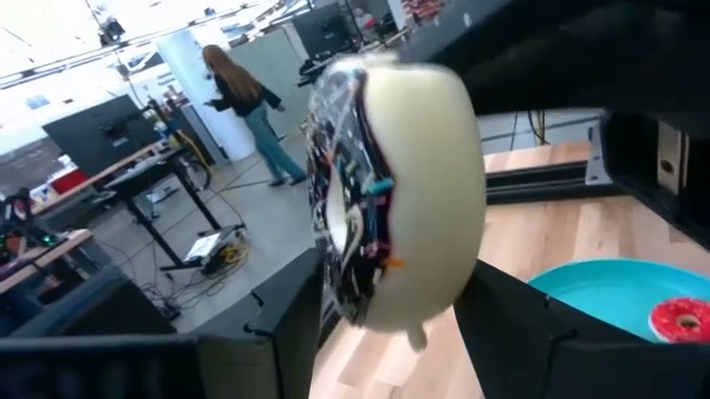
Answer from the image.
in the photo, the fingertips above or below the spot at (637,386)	Above
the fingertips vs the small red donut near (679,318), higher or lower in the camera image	Higher
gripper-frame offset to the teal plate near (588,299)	Right 220 mm, down 158 mm, forward 206 mm
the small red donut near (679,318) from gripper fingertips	322 mm
